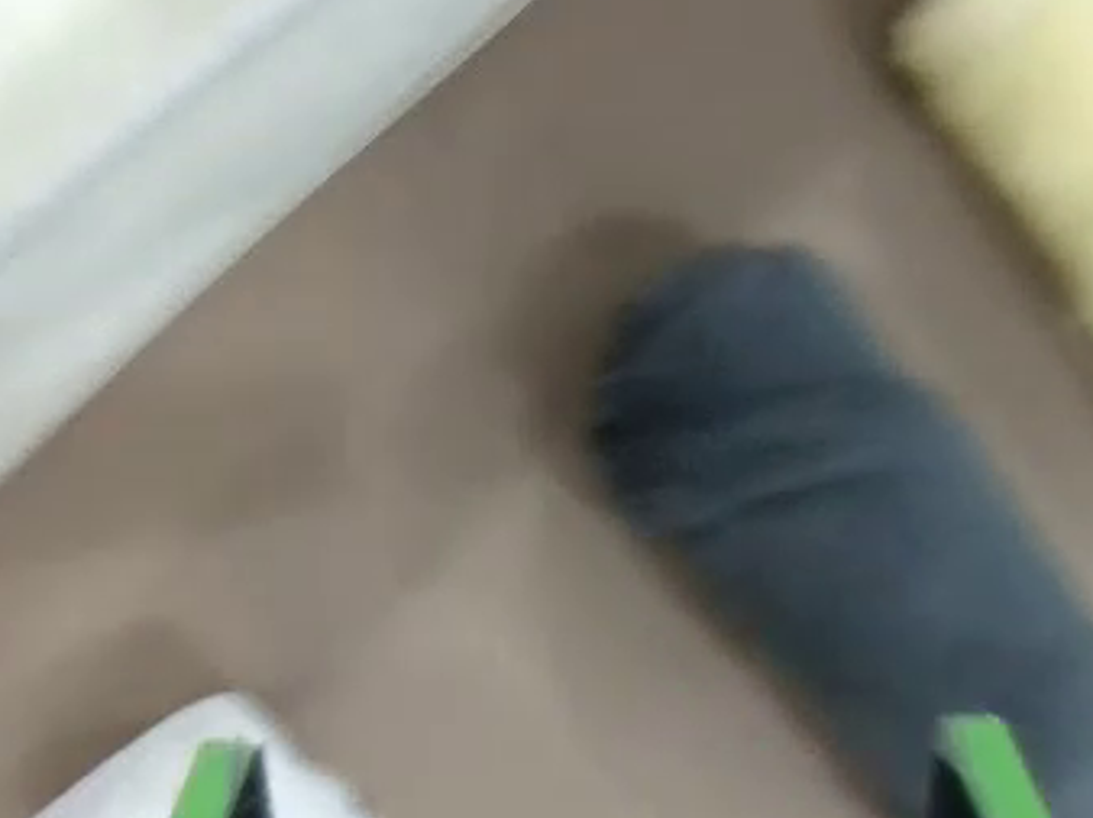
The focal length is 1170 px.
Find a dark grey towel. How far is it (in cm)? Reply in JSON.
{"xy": [826, 502], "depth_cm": 27.4}
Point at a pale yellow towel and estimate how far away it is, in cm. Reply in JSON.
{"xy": [1049, 50], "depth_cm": 32.6}
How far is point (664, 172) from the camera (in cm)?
34.4
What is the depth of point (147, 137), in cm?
16.5
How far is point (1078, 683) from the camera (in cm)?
29.7
